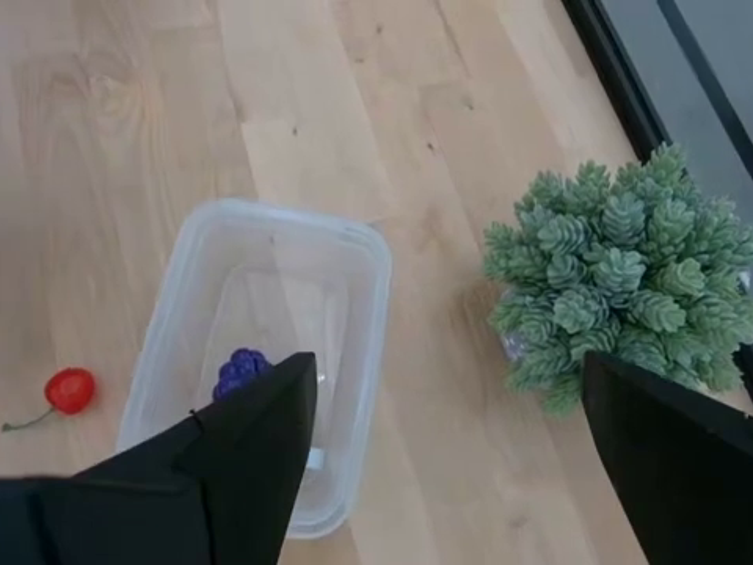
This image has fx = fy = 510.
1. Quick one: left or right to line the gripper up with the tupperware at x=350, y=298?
Left
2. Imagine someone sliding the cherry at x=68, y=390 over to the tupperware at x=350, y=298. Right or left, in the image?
Right
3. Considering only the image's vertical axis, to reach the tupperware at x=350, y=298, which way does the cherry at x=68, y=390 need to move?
Up
